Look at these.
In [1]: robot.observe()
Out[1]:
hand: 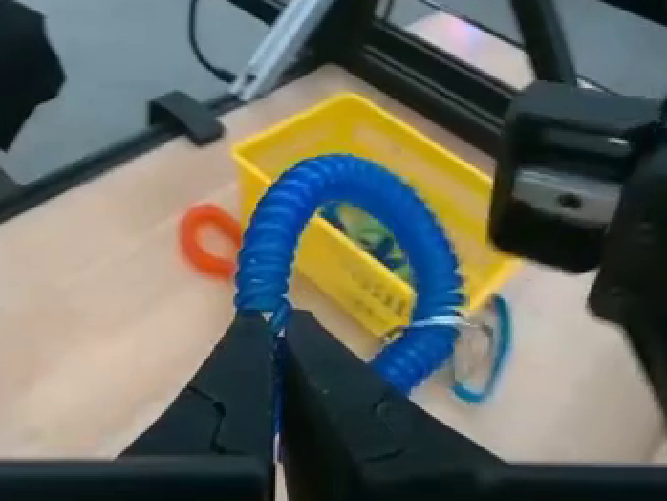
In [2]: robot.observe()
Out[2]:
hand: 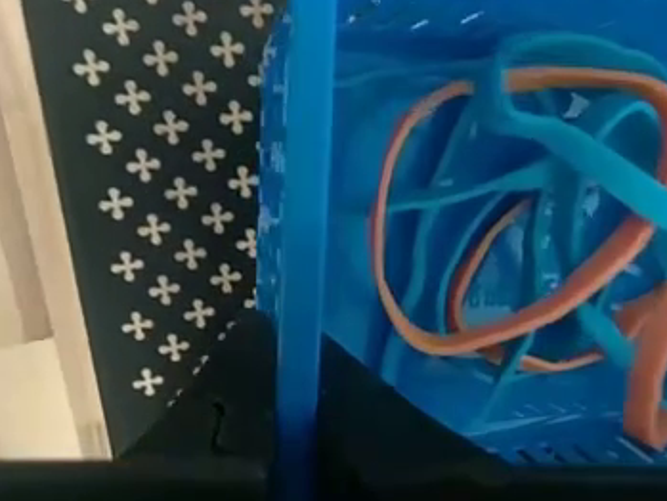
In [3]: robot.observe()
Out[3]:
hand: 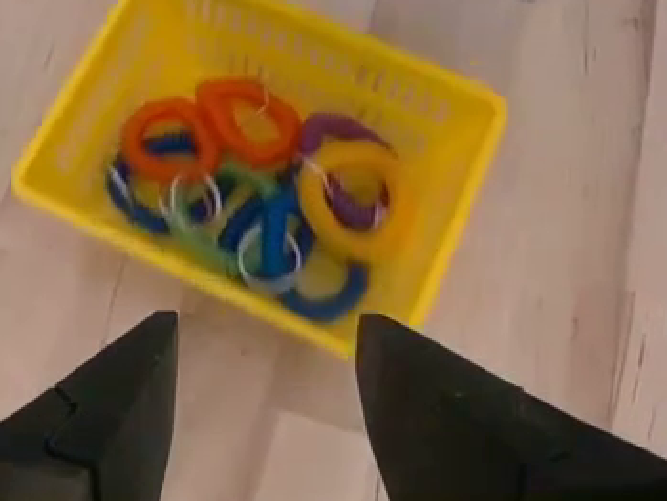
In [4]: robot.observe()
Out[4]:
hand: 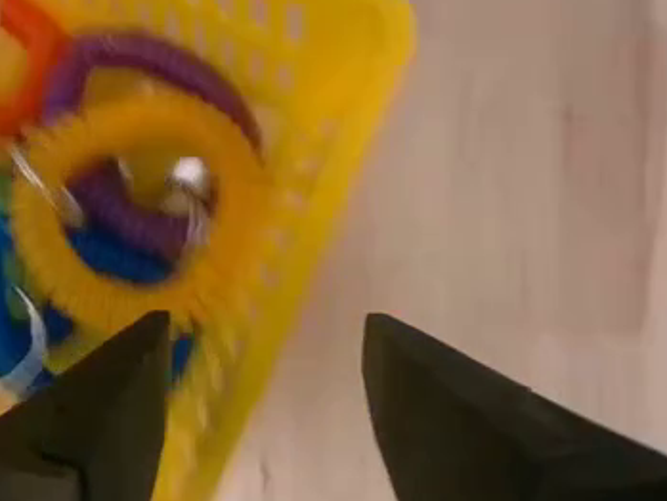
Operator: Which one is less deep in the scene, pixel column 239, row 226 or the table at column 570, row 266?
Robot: Pixel column 239, row 226.
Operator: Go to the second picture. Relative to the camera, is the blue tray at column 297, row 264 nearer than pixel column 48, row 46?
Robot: Yes.
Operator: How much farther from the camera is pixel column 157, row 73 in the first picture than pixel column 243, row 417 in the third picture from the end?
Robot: 176.0 centimetres.
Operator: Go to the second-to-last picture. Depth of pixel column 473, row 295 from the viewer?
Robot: About 28.6 centimetres.
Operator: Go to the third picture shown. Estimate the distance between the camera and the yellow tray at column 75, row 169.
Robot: About 24.1 centimetres.
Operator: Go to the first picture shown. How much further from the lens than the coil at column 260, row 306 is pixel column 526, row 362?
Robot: About 25.9 centimetres.
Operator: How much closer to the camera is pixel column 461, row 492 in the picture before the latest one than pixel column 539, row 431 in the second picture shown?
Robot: 12.2 centimetres.
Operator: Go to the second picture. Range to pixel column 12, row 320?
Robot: About 26.8 centimetres.
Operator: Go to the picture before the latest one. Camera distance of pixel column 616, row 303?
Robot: About 29.7 centimetres.
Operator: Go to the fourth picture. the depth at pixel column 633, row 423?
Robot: About 16.2 centimetres.
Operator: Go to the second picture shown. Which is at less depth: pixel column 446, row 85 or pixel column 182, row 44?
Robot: Pixel column 182, row 44.
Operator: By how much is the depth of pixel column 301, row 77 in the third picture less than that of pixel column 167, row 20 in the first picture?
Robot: 177.9 centimetres.
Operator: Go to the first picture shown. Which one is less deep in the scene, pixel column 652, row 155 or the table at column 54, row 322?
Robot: Pixel column 652, row 155.
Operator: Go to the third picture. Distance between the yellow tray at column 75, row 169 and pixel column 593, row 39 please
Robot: About 26.1 centimetres.
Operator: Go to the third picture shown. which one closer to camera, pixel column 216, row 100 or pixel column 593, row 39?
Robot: Pixel column 216, row 100.
